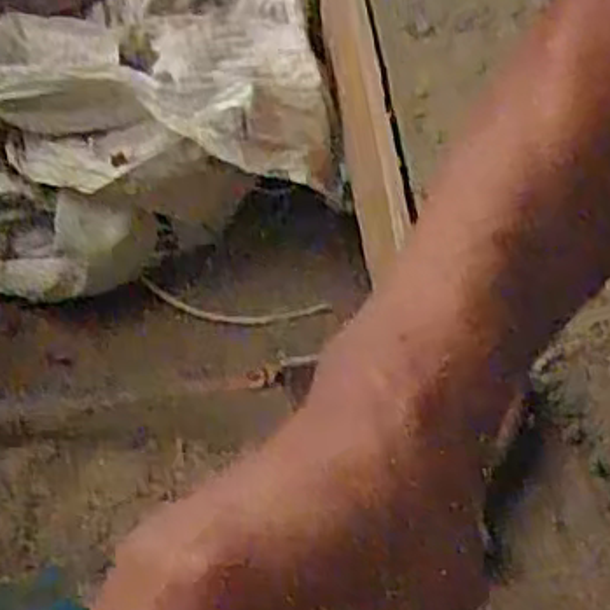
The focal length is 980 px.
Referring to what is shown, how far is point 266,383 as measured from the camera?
436 millimetres

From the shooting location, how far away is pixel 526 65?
0.579 metres

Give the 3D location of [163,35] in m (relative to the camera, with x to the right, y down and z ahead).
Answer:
(-0.100, -0.188, 0.699)

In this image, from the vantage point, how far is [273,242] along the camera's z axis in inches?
26.74

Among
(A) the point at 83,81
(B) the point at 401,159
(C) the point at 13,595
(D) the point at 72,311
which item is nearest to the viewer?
(C) the point at 13,595

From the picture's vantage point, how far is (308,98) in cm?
67.5

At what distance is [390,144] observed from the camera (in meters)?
0.540

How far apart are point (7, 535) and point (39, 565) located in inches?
0.76

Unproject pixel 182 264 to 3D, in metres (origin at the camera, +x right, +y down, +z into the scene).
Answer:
(-0.085, -0.027, 0.674)

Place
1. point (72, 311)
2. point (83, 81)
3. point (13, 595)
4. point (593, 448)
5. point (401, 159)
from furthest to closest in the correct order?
point (72, 311) → point (83, 81) → point (401, 159) → point (593, 448) → point (13, 595)

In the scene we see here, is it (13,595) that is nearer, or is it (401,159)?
(13,595)

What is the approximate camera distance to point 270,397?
17.35 inches

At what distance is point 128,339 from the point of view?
697mm

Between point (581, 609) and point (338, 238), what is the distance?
1.141 ft

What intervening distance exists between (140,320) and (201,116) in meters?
0.152

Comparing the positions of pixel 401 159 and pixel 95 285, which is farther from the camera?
pixel 95 285

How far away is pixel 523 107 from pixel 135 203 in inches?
9.72

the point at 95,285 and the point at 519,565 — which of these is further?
the point at 95,285

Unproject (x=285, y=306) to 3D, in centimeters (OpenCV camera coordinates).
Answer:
(-1.4, 0.2, 71.0)

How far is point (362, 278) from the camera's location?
706mm

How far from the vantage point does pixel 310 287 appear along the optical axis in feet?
2.325

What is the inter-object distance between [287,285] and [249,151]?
0.107m

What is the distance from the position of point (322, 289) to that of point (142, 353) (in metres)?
0.138
